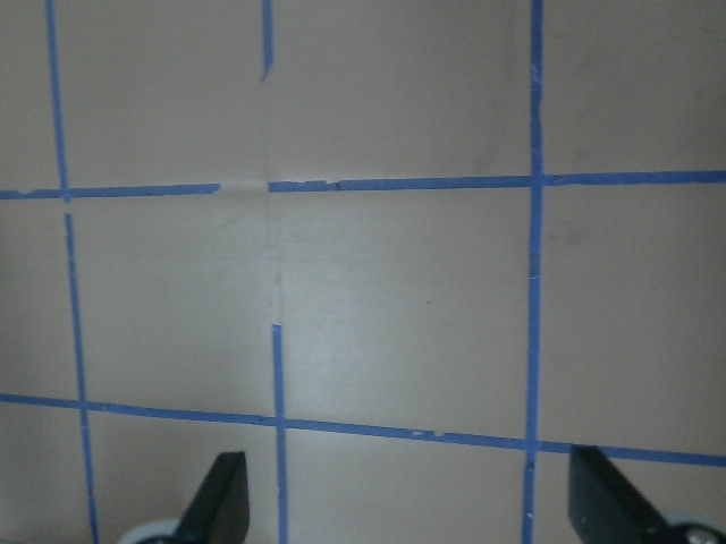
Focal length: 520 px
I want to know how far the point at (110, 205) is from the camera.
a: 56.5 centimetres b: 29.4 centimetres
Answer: a
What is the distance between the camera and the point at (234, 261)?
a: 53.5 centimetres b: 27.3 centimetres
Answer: a
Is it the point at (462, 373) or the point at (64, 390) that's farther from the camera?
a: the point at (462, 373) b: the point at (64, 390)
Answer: b
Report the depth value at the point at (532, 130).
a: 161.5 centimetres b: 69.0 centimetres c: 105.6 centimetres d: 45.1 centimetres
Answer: d
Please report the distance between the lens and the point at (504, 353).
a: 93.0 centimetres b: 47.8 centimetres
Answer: b
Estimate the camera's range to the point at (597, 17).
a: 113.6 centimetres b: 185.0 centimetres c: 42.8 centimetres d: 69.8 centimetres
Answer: c
